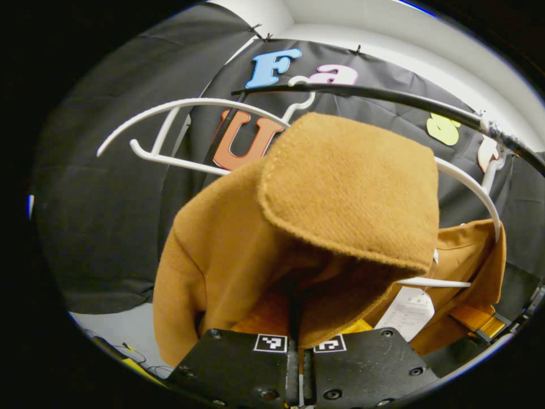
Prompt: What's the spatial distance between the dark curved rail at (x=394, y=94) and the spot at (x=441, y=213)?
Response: ~0.655 meters.

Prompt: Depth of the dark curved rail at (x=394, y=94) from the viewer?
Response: ~0.114 meters.

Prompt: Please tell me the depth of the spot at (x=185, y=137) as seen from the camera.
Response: ~0.752 meters.

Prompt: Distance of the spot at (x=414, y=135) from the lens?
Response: ~0.495 meters.

